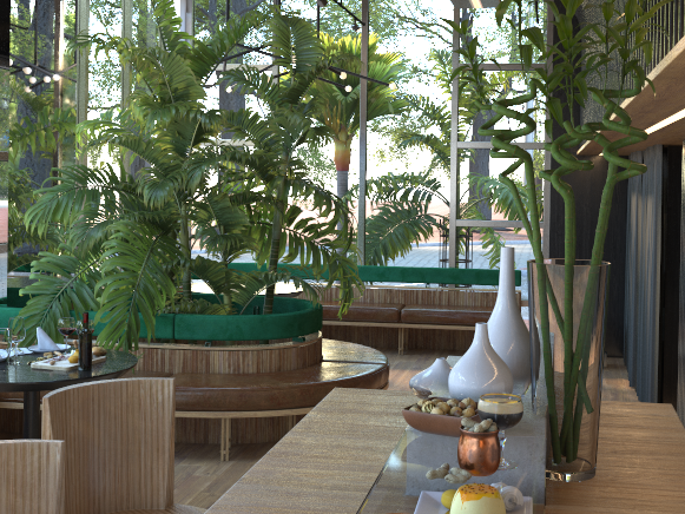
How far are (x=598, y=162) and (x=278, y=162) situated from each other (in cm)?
424

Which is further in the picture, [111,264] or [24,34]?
[24,34]

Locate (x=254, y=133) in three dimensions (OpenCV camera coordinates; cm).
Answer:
(-66, -92, 778)

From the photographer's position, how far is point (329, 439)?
290cm

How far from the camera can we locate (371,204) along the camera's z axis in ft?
36.4

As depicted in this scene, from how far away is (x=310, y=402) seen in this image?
6.63 m

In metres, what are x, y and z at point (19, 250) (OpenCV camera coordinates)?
(-2.27, -0.05, 7.46)

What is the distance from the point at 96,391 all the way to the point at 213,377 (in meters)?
3.51

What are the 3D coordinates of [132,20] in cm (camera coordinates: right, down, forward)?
(-205, -231, 1017)

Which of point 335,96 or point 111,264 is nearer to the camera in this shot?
point 111,264

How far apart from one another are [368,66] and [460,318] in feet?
9.35

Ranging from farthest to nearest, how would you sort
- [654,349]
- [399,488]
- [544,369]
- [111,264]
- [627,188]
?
[627,188], [654,349], [111,264], [544,369], [399,488]

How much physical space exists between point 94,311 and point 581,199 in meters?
5.34

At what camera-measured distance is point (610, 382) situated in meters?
9.20

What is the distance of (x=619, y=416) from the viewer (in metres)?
3.20

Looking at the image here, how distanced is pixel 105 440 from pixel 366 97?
8021mm

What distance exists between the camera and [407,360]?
33.6 feet

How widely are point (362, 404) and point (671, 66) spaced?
5.00ft

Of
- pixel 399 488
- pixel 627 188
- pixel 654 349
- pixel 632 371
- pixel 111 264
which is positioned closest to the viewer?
pixel 399 488

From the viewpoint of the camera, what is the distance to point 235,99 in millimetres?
11297

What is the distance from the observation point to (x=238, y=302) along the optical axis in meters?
7.57

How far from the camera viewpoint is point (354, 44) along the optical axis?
10997mm

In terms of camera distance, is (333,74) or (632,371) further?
(333,74)
